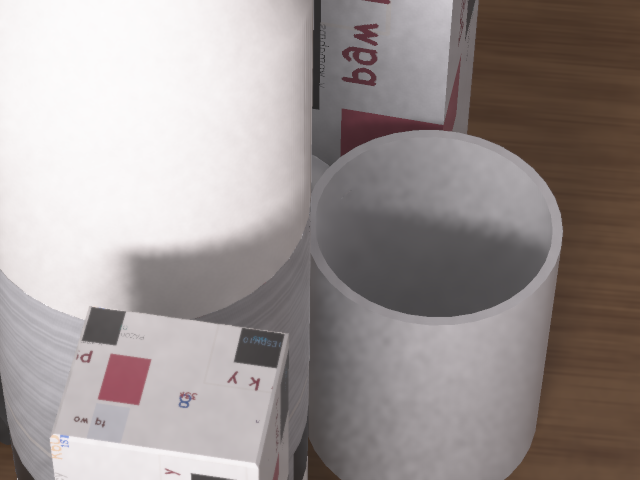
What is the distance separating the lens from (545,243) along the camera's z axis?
704 mm

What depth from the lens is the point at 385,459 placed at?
28.31 inches

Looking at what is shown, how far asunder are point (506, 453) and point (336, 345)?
7.5cm

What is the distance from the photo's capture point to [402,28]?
0.692 metres

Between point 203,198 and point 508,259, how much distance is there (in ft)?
0.673

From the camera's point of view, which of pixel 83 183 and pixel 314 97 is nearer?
pixel 83 183

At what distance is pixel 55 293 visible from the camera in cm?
58.1

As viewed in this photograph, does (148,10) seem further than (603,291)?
No

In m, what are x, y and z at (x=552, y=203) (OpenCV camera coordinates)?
(0.070, -0.011, 0.695)

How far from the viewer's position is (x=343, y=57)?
707mm

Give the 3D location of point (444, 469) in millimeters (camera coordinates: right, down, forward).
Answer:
(39, 71, 720)

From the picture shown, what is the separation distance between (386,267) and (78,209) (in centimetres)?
22.0

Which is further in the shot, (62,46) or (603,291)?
(603,291)

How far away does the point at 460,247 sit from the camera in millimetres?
749

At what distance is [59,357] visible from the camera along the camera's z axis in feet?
1.975

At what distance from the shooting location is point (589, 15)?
2.887ft
